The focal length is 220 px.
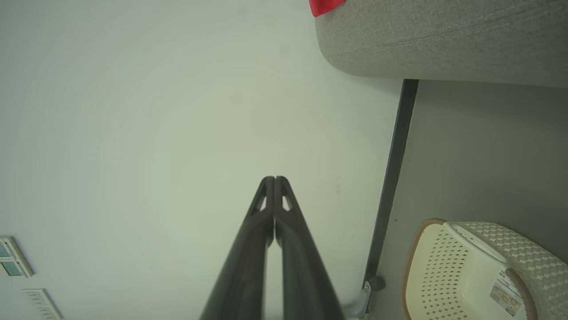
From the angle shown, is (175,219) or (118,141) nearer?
(118,141)

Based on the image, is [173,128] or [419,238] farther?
[173,128]

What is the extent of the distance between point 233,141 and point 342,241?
551 mm

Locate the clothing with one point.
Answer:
(323,5)

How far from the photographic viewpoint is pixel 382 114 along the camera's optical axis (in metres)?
0.638

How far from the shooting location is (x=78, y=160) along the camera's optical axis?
1.833ft

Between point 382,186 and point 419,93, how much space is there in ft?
1.006

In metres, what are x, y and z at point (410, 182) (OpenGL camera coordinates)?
(0.398, -0.018, -0.685)

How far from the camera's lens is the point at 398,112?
0.639 metres

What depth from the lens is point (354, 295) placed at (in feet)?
3.252

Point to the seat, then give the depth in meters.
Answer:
[443, 44], 0.183 meters

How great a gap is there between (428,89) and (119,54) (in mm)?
773

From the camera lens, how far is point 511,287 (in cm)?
40.6

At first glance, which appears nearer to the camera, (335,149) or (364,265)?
(335,149)

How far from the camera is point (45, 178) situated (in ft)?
1.817

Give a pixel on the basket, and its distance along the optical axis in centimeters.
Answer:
(417, 253), 49.2 centimeters

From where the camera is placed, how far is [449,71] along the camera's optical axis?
224 millimetres

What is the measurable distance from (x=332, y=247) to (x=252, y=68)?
2.225ft

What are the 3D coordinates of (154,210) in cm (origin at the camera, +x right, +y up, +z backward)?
(-39.9, -10.5, -66.6)

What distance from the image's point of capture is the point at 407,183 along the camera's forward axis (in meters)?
0.702
